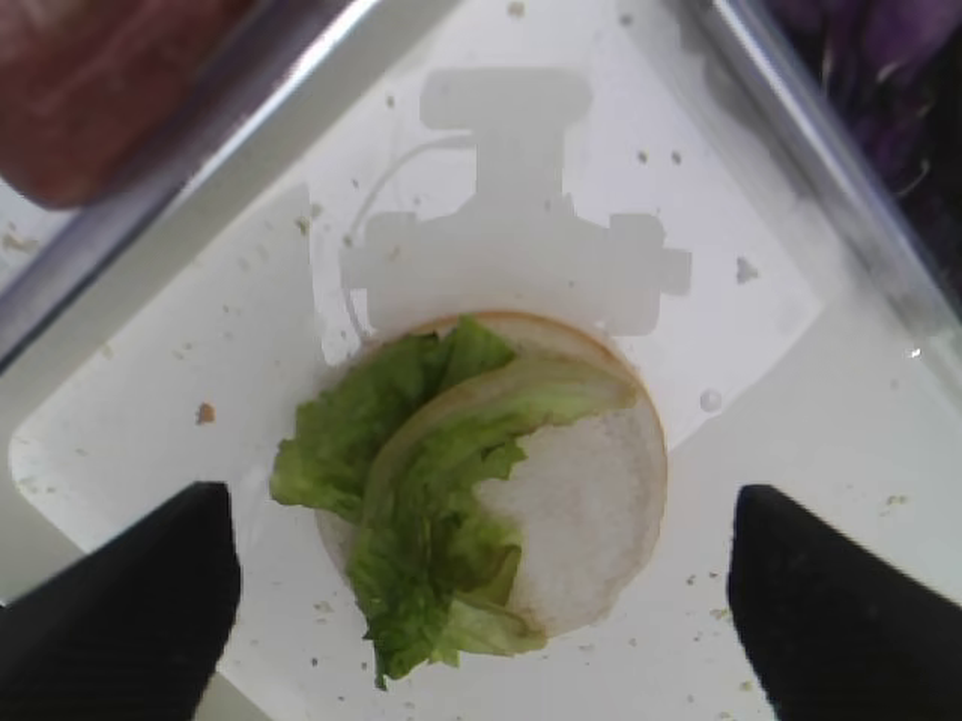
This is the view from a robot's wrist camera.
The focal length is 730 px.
### lateral offset of the light-green lettuce at pixel (429, 497) from the gripper fingers?
1.3 centimeters left, more or less.

### Please report the distance between the fingertips and the tray at pixel (782, 436).
Estimated at 11.7 centimeters.

### how far forward along the gripper's pointing direction is the light-green lettuce at pixel (429, 497) relative to the finger tips
4.9 centimeters.

